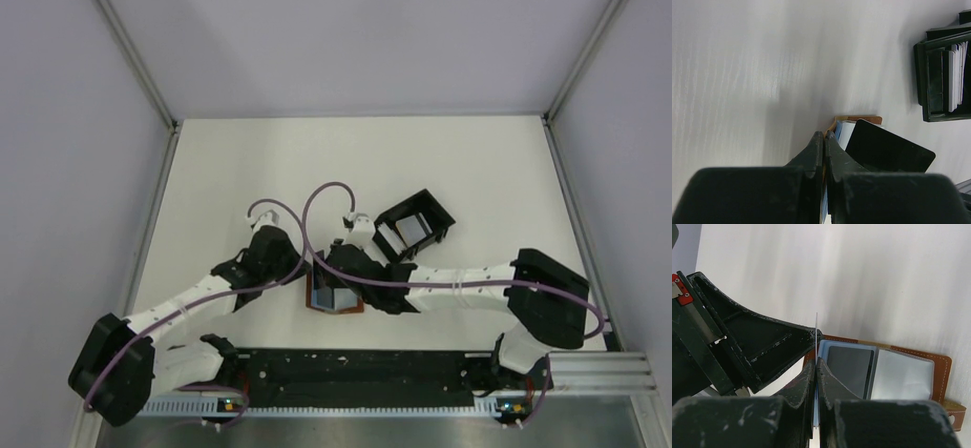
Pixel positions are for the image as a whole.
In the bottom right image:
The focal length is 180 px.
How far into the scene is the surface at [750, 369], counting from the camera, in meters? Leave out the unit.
0.141

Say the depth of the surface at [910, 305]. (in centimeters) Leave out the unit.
19.8

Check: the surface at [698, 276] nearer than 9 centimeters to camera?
no

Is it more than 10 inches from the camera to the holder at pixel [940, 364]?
no

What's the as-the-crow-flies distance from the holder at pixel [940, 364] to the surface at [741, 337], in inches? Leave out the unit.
7.4

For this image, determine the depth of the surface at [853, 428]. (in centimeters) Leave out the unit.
3.1

